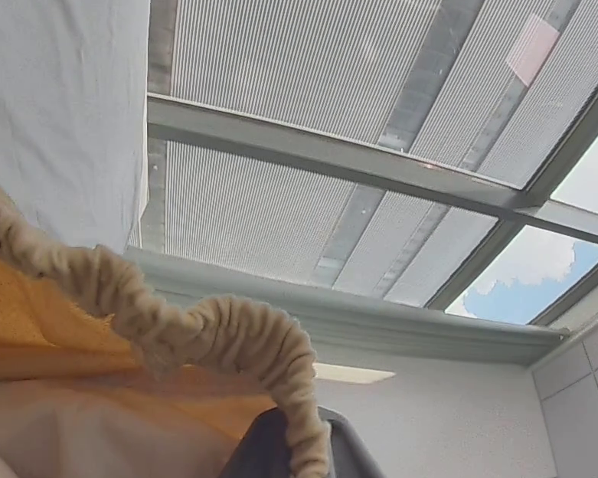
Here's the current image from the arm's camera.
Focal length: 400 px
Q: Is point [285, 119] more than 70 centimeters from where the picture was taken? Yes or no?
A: Yes
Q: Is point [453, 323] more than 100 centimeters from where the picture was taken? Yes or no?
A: Yes
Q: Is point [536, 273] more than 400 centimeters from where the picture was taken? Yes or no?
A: No
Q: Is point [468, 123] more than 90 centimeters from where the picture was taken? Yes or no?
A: Yes
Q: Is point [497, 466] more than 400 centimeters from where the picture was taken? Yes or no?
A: No
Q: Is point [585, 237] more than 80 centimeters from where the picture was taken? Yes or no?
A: Yes
